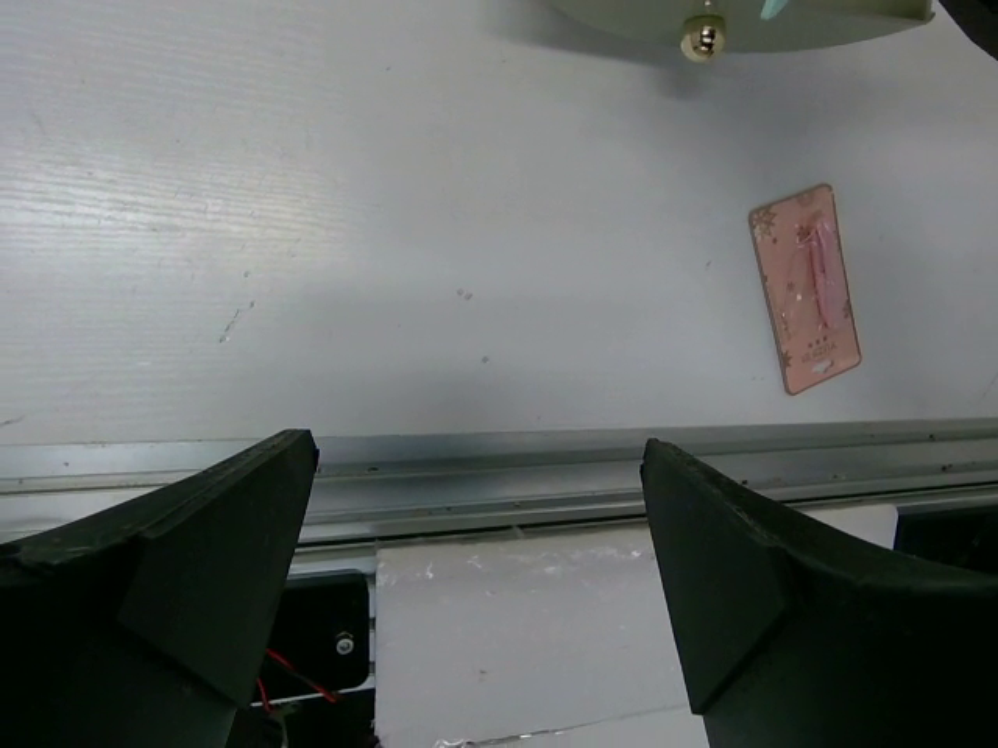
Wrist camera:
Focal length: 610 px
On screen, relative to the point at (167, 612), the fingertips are higher.
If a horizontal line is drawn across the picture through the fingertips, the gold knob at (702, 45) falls above it.
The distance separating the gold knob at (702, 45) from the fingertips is 10.4in.
